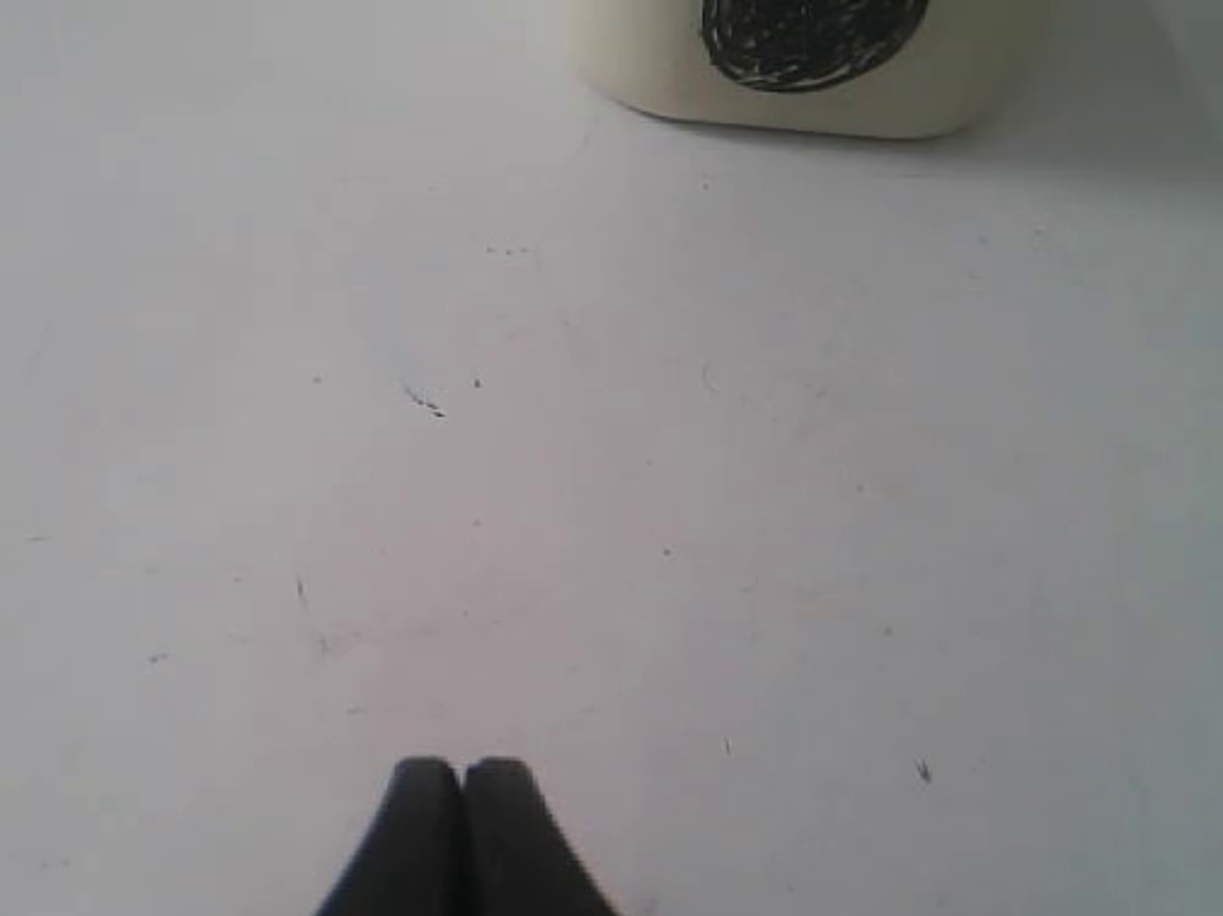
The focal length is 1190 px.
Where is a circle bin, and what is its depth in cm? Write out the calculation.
Location: (788, 59)
Edge pixels: (580, 69), (1015, 69)
Span in pixels = 1015 - 580 = 435 px
True span ≈ 14.1 cm
Distance = focal length × true span / span in pixels = 1190 × 14.1 / 435 = 38.6 cm
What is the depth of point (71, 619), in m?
0.260
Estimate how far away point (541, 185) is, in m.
0.381
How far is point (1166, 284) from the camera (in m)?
0.367
